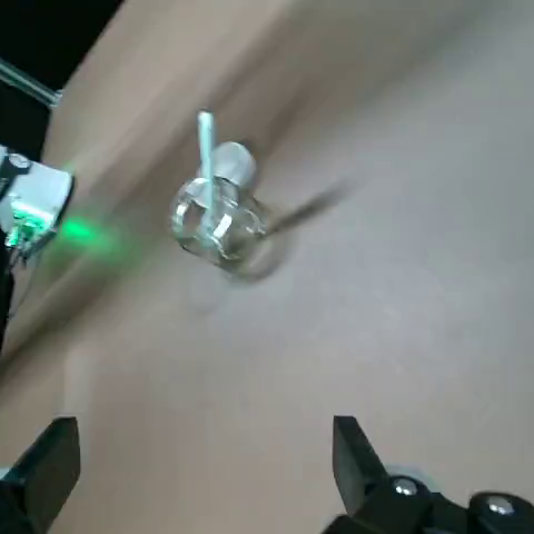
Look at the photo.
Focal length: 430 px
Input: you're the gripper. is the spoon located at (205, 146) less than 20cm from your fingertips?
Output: No
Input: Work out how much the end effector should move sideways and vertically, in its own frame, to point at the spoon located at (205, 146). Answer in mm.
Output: left 17, up 137
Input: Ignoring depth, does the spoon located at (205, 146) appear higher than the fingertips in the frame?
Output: Yes
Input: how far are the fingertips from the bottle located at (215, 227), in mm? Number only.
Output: 272
